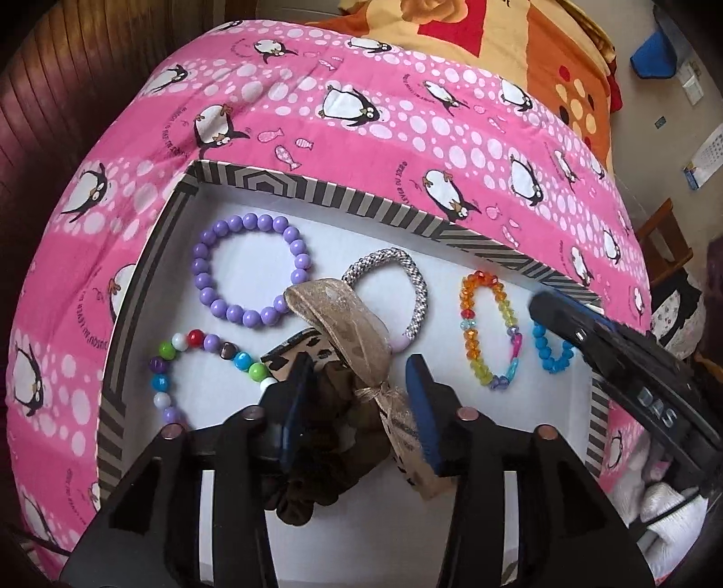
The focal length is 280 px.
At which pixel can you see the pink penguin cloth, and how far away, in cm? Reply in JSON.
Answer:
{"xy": [362, 136], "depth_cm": 19.7}

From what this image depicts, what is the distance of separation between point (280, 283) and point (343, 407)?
0.072m

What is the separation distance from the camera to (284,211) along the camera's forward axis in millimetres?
154

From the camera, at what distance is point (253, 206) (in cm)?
15.0

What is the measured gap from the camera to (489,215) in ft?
0.699

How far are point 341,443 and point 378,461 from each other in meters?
0.019

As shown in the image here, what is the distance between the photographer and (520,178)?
0.773 feet

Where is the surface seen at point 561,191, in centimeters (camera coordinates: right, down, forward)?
(24.4, -12.6, 25.2)

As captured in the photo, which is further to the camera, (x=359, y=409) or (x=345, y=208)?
(x=345, y=208)

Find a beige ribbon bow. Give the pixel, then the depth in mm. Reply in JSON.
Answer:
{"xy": [344, 317], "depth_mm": 117}

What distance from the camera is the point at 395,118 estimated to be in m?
0.209

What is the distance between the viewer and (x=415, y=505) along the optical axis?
12.8cm

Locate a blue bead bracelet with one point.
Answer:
(549, 358)

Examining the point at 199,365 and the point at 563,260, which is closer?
the point at 199,365

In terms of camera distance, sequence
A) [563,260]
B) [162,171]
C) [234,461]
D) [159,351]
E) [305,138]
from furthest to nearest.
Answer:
[563,260] > [305,138] > [162,171] > [159,351] > [234,461]

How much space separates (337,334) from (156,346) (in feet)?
0.310

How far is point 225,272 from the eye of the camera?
139mm

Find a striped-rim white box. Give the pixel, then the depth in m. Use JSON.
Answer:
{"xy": [149, 272], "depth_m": 0.106}

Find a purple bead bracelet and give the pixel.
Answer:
[213,267]

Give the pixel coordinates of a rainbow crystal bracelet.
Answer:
(472, 339)

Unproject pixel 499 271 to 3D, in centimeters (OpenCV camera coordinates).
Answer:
(10.2, -1.8, 18.2)

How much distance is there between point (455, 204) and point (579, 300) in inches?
5.74

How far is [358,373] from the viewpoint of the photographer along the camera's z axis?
0.370 ft
